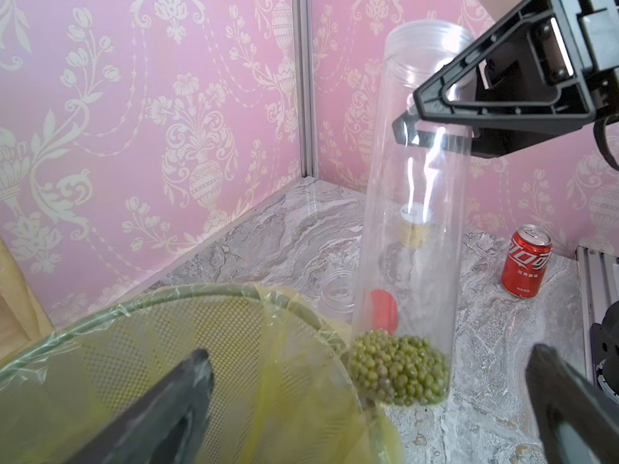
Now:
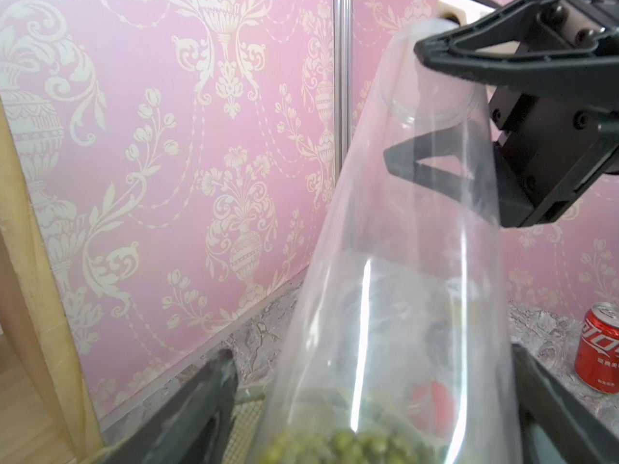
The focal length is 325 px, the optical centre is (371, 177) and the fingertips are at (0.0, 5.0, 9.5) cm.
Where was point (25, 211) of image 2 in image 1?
out of view
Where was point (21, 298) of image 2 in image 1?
out of view
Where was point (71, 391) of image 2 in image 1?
[18, 296]
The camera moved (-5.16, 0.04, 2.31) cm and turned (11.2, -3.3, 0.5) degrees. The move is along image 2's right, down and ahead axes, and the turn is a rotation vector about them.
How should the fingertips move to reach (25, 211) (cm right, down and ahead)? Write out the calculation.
Match in image 1: out of view, so can't triangulate
Depth by eye ~ 17.6 cm
Right of the camera ~ -18.8 cm
Down from the camera ~ 1.7 cm
Offset = (right, down, depth) - fingertips = (-18.8, 1.7, 17.6) - (0.0, 5.0, 9.5) = (-18.8, -3.3, 8.1) cm
Between the fingers? no
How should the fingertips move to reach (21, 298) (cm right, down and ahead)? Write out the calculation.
Match in image 1: out of view, so can't triangulate
Depth by eye ~ 18.4 cm
Right of the camera ~ -19.9 cm
Down from the camera ~ 6.4 cm
Offset = (right, down, depth) - fingertips = (-19.9, 6.4, 18.4) - (0.0, 5.0, 9.5) = (-19.9, 1.4, 8.9) cm
Between the fingers? no
